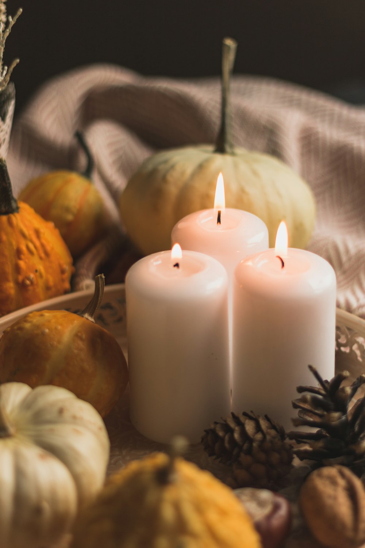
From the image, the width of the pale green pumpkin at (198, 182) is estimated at 136 millimeters.
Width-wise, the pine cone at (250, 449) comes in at 40 millimeters.
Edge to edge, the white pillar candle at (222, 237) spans 58 millimeters.
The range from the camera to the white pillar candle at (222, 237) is 552 millimeters.
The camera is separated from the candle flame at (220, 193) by 588 millimeters.
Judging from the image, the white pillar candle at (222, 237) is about 134 millimeters long.
